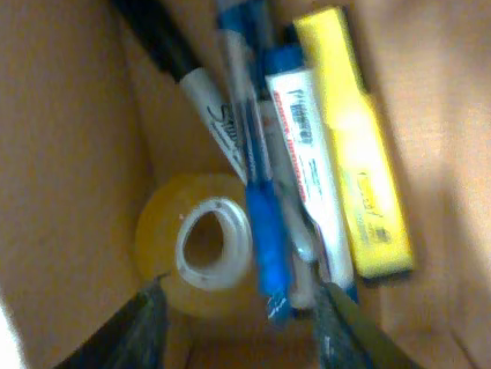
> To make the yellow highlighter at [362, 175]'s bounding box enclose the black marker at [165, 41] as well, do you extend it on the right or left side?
left
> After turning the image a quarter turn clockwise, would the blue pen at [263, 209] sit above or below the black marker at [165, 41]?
below
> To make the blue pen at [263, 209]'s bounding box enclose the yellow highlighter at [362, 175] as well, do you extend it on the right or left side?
right
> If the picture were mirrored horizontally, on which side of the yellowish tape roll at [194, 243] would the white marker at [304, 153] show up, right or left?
left
